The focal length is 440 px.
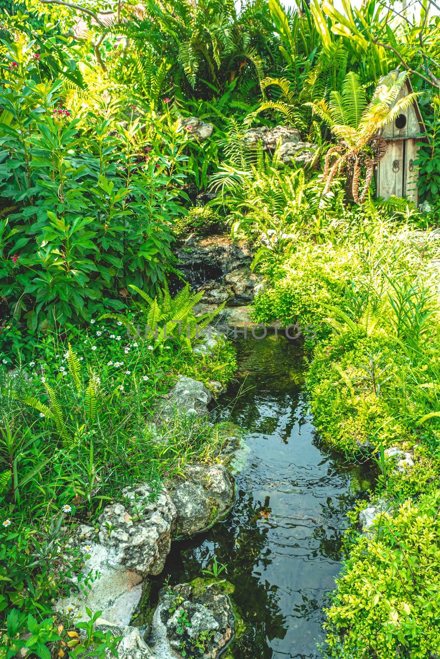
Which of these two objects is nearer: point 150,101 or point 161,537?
point 161,537

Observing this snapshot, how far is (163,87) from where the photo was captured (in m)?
9.61

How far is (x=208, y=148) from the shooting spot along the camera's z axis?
27.1ft

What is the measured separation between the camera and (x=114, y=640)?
2225 mm

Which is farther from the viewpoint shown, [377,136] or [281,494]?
[377,136]

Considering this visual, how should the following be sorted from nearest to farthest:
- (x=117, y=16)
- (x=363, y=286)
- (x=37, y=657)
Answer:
(x=37, y=657)
(x=363, y=286)
(x=117, y=16)

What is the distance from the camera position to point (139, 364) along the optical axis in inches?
162

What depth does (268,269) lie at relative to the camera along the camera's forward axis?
611cm

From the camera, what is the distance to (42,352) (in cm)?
404

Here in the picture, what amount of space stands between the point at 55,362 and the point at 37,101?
234 centimetres

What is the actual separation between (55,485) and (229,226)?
5.73 meters

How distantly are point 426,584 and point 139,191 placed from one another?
4.01 m

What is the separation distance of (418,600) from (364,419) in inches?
61.1

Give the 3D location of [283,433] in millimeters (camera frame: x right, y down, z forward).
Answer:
(581, 963, 4074)

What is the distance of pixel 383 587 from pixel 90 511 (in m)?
1.77

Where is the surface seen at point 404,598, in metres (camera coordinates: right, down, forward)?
(0.94, 1.36, 2.24)

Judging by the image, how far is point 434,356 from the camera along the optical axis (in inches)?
141

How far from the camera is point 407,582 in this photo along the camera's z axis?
2.27 m

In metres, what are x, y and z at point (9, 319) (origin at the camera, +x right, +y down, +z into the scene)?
(-2.03, -0.10, 4.28)

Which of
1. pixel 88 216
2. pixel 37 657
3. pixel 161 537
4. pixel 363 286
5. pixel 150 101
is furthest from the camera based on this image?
pixel 150 101

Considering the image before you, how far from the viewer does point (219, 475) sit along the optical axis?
11.2ft

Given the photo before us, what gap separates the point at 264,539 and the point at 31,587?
4.99 feet

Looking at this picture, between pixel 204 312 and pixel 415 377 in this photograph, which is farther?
pixel 204 312
